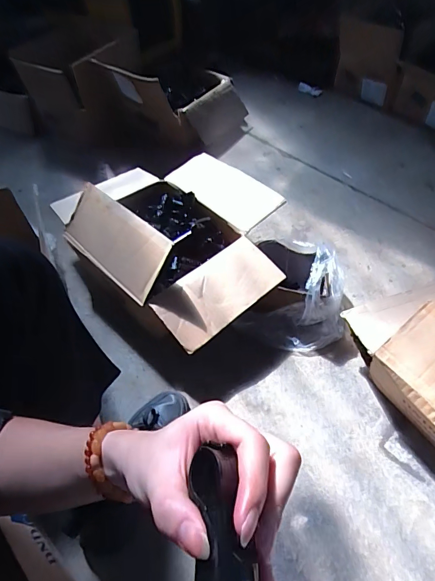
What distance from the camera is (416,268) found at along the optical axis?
92.9cm

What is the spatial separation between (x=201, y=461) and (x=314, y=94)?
5.473 ft

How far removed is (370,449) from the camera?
655 millimetres

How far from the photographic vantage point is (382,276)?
0.90 meters

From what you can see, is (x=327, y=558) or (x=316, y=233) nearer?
(x=327, y=558)

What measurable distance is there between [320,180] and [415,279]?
0.42m

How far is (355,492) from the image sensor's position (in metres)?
0.61

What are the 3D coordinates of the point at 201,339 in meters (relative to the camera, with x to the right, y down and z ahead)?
(-0.030, 0.092, 0.709)

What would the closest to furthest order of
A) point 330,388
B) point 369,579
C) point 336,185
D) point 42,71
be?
point 369,579, point 330,388, point 336,185, point 42,71

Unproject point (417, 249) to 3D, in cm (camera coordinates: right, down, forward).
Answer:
(52.6, -10.9, 98.6)

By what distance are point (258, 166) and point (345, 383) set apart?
801 mm

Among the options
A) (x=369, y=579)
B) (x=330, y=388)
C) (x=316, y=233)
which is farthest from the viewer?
(x=316, y=233)

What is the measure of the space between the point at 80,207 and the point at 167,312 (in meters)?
0.35

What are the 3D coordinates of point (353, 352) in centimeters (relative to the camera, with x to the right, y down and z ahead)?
(28.2, 12.8, 77.4)

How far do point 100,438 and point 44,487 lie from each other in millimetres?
81

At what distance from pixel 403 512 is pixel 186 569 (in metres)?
0.35

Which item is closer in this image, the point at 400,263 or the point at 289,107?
the point at 400,263

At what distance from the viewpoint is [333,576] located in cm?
54.8

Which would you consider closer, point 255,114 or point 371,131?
point 371,131

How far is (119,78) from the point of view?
4.599ft

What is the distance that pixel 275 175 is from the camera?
1192 mm

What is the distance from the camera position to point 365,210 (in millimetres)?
1060

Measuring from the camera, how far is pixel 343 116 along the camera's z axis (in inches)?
54.13
